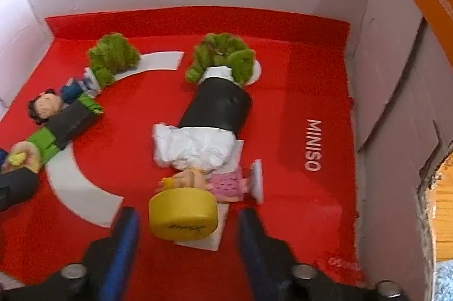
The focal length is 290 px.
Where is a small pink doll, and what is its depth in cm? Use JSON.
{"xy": [226, 186], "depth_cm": 13.0}
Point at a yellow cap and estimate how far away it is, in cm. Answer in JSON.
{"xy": [182, 214], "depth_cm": 10.9}
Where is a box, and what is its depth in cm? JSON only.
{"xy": [414, 47], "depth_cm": 8.7}
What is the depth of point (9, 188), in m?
0.13
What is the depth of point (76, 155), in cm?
17.1
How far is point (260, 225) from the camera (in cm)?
10.3
